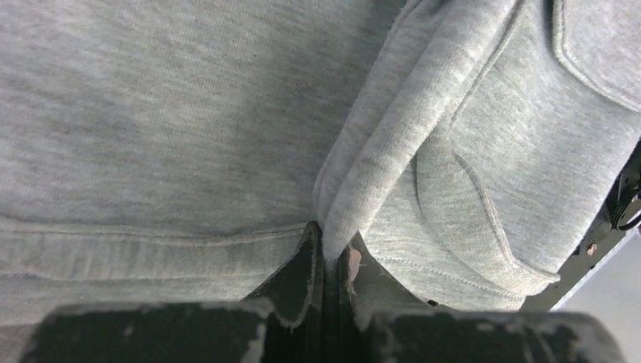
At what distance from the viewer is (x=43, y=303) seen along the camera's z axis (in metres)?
0.134

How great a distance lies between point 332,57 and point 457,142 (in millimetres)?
72

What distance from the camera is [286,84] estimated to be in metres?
0.148

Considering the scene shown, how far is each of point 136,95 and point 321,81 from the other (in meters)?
0.067

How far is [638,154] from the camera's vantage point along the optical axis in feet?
0.991

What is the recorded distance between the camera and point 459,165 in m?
0.175

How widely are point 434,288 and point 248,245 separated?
107 millimetres

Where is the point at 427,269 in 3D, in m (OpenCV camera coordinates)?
(0.057, 0.046, 0.202)

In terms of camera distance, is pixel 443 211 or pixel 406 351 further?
pixel 443 211

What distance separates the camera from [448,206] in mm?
181

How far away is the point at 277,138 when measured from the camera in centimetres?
15.4

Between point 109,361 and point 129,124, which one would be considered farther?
point 129,124

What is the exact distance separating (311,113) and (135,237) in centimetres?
8.0

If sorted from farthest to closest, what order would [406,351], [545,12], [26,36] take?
[545,12] > [26,36] > [406,351]

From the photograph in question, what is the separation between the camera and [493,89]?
0.180 m

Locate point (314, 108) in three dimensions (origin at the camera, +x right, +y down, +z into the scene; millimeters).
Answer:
(-2, -29, 157)

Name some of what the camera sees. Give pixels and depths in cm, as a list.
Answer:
- jacket [132,100]: 12.5 cm

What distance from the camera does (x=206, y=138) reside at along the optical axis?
140mm
